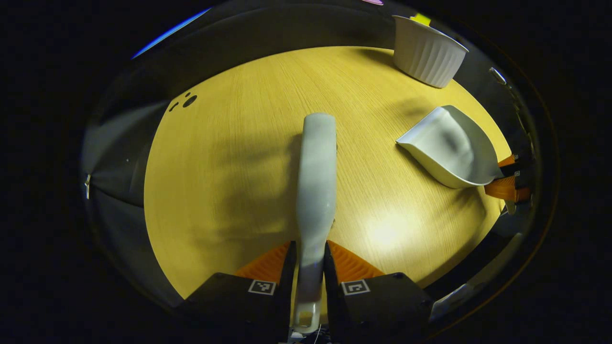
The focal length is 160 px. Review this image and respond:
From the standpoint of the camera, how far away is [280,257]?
0.096m

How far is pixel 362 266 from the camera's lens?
0.263 feet

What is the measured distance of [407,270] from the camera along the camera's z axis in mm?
108

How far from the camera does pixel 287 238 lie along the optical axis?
13.4cm

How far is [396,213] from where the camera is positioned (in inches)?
5.22

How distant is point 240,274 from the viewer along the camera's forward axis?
6.8 cm

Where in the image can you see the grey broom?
(315, 182)

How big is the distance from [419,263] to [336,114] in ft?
0.752

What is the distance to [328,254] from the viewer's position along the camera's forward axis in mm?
100

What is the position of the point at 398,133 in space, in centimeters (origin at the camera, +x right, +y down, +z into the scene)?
(11.9, -6.0, 16.3)

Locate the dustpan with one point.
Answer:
(450, 148)

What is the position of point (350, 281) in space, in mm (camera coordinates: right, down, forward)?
(24, 66, 61)

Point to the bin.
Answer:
(428, 52)

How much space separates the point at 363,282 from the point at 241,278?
0.066 meters

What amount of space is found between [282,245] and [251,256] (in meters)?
0.048

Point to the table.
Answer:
(229,182)

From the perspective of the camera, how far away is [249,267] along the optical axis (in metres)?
0.078

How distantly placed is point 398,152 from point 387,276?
15.1 centimetres
